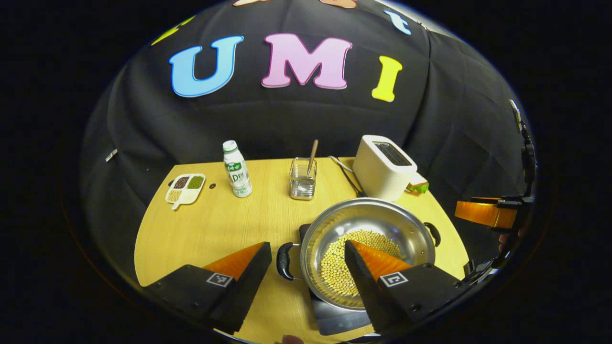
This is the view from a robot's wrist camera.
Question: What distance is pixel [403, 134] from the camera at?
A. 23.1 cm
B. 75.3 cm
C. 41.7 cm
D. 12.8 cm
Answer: B

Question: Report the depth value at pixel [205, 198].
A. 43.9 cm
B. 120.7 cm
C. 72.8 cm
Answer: A

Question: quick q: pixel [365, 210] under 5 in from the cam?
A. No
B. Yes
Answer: A

